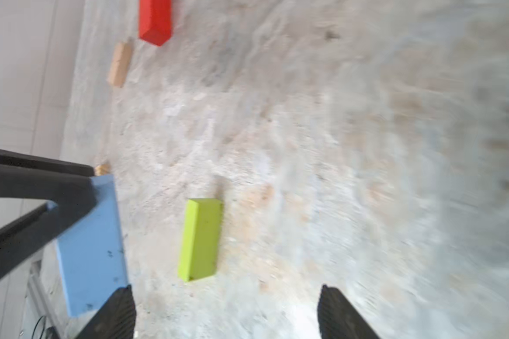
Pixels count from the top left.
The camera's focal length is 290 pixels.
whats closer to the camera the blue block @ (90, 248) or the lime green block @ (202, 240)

blue block

